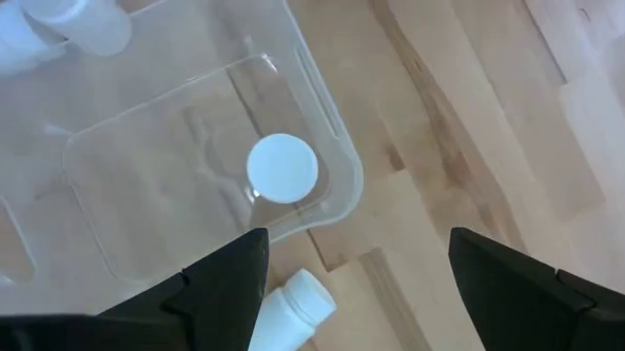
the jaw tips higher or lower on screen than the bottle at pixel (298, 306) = higher
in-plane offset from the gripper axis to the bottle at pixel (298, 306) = 1.3 inches to the left, then 3.6 inches down
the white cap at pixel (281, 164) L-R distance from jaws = 1.5 inches to the left
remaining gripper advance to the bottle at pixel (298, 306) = 3.2 inches
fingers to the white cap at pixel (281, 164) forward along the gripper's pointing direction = 3.0 inches
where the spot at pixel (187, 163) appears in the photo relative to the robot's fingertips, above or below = above
